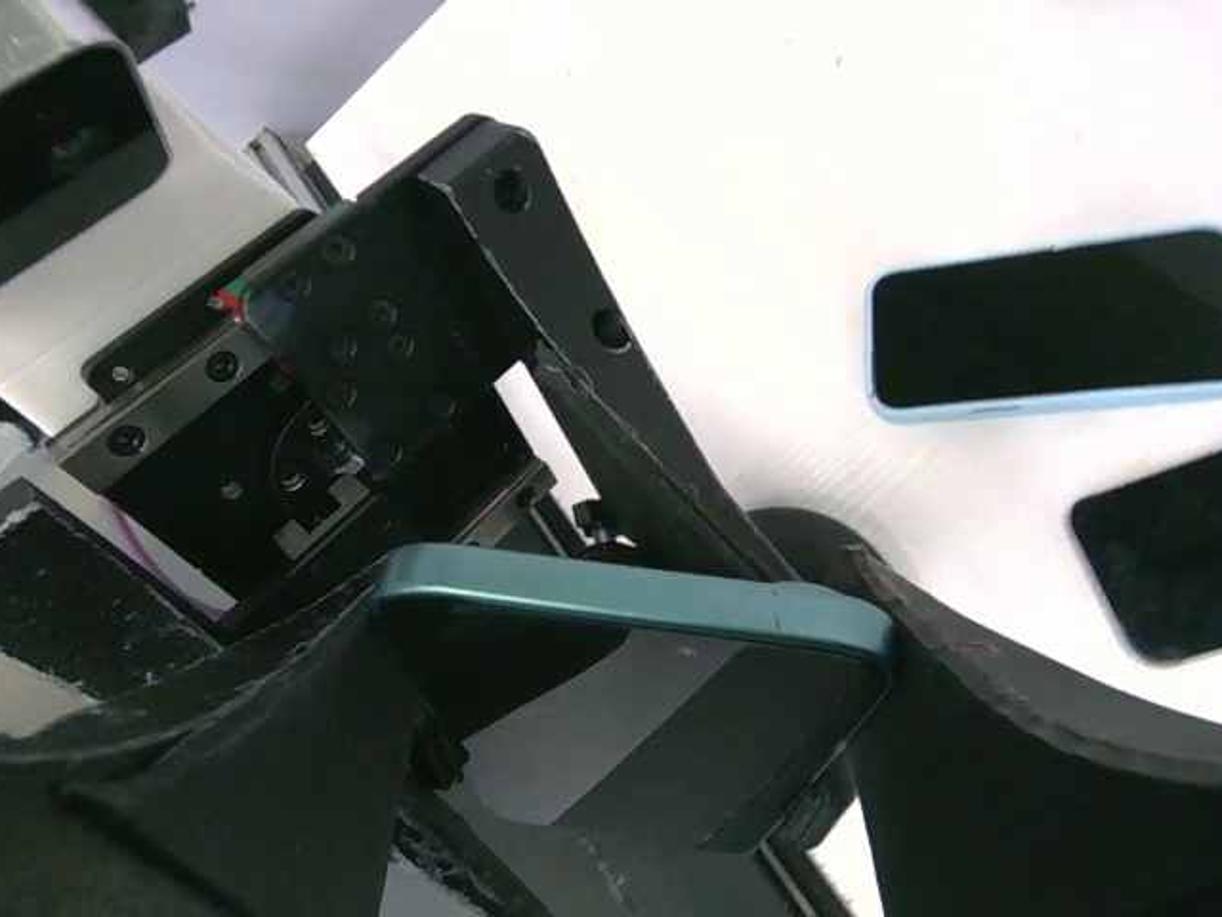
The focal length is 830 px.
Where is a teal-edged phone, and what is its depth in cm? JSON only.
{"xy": [678, 688], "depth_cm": 11.7}
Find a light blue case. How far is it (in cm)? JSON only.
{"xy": [1201, 390], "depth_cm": 32.9}
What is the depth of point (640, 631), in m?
0.107
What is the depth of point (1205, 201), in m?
0.354
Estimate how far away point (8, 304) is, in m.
0.127
